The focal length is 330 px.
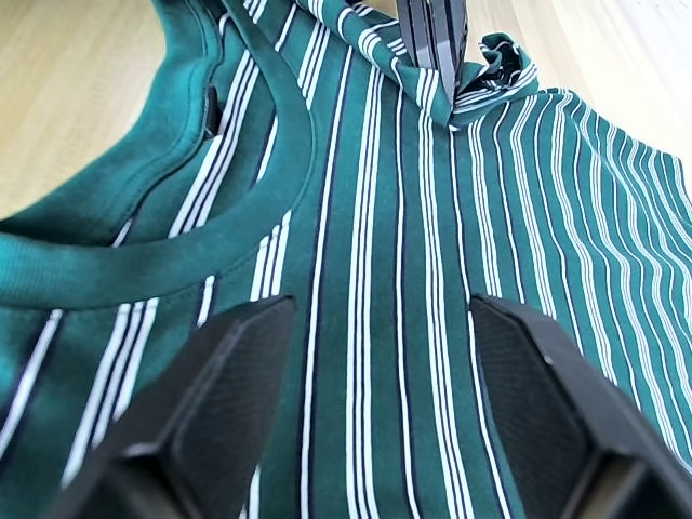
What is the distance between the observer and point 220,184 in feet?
0.465

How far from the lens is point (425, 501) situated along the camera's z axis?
0.128 m

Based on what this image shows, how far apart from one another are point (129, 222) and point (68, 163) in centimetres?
3.2

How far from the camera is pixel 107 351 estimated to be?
4.30 inches

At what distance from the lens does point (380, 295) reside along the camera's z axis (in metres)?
0.156

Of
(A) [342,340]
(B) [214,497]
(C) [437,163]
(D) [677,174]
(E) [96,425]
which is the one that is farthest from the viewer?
(D) [677,174]

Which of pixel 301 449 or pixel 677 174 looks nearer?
pixel 301 449

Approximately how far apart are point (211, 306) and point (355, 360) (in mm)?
62

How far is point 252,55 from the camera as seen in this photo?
0.579ft

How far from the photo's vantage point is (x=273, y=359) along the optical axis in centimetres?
8.5

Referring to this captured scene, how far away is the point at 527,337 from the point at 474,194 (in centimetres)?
16.4

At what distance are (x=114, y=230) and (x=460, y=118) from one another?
8.23 inches

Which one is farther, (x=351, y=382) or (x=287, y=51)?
(x=287, y=51)

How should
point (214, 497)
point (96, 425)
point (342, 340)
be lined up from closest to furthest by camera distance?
point (214, 497), point (96, 425), point (342, 340)

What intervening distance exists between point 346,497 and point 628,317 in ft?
0.709

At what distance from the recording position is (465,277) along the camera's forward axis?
0.182 metres

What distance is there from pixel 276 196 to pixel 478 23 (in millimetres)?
275

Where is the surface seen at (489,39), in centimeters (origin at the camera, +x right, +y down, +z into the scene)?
(10.6, -18.1, 25.0)

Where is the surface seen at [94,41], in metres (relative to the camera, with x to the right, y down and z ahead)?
(-0.116, -0.107, 0.147)

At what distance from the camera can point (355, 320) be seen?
5.78 inches

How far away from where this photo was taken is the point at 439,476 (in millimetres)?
134

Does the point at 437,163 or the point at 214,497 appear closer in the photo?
the point at 214,497

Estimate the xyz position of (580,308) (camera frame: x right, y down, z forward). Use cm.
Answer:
(14.4, 2.0, 20.7)
